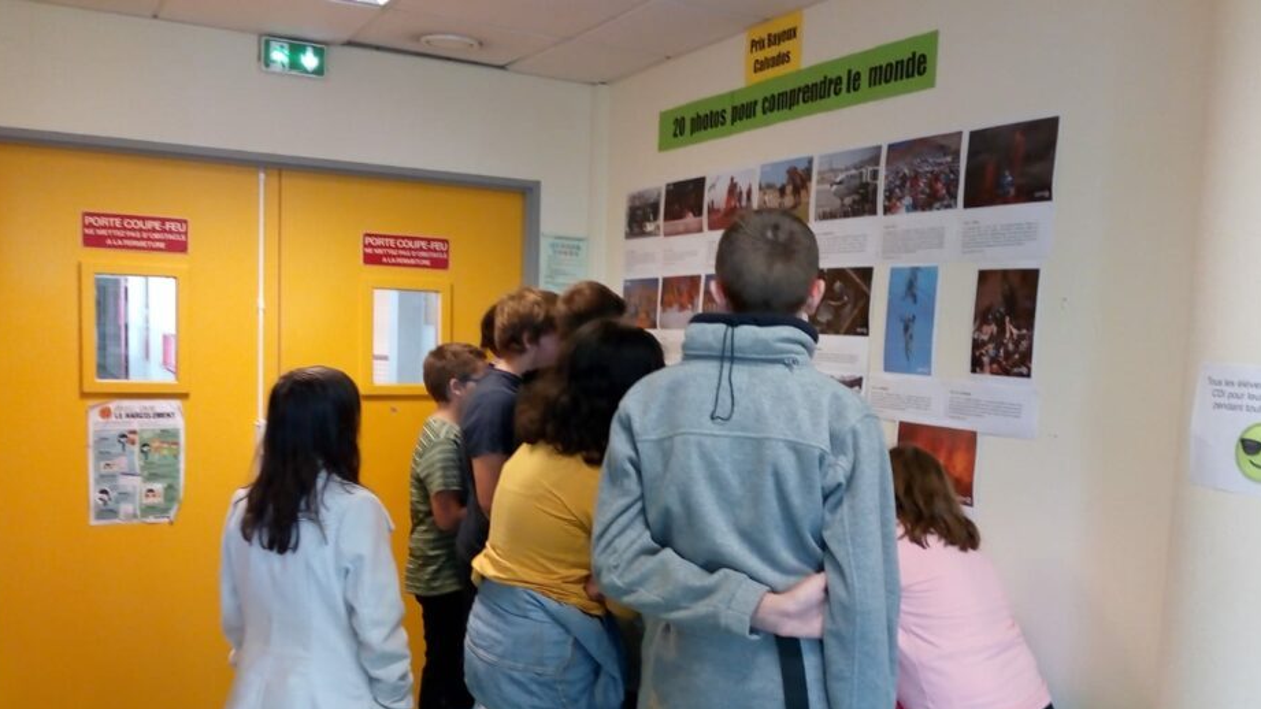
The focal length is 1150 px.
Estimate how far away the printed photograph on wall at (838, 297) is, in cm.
303.5
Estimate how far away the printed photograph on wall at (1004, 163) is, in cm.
252.5
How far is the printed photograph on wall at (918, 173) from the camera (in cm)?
278.1
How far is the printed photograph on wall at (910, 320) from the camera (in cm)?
281.4
